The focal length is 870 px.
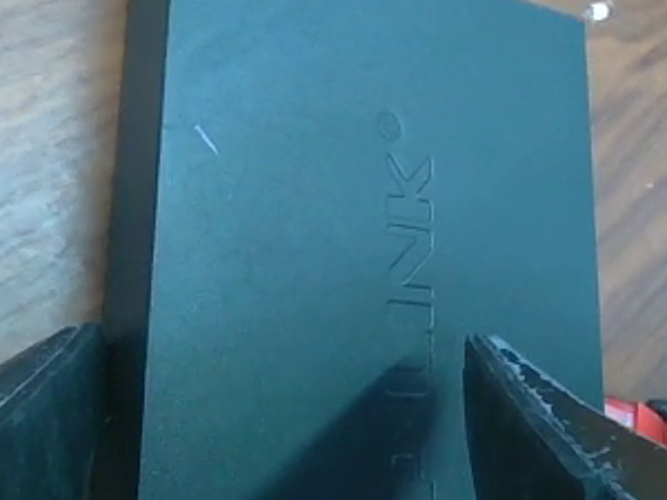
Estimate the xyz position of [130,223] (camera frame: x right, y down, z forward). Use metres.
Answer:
(-0.035, -0.005, 0.148)

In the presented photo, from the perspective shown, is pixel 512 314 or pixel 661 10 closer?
pixel 512 314

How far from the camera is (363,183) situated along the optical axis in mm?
155

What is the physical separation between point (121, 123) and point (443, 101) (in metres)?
0.061

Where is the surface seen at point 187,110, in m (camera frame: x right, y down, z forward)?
(-0.024, -0.023, 0.141)

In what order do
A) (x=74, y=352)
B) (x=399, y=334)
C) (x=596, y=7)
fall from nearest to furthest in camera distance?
(x=74, y=352) < (x=399, y=334) < (x=596, y=7)

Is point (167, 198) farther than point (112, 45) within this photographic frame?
No

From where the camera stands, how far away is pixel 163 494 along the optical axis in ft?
0.424

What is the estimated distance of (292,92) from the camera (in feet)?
0.495

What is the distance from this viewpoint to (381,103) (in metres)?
0.160

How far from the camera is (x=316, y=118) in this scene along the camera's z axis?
0.153m

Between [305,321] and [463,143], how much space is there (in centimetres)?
4.9

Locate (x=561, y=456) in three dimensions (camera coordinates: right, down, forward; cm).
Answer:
(2.4, 2.2, 9.2)

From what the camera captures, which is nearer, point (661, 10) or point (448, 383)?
point (448, 383)

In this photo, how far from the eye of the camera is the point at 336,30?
0.517 feet

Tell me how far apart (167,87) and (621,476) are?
92 millimetres

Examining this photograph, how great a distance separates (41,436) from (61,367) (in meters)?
0.013

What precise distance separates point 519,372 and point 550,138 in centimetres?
7.3

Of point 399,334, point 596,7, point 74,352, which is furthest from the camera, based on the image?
point 596,7

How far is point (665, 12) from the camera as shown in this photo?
254mm

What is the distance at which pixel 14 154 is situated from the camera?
0.152m

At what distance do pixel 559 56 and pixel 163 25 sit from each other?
87 millimetres

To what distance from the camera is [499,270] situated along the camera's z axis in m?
0.166
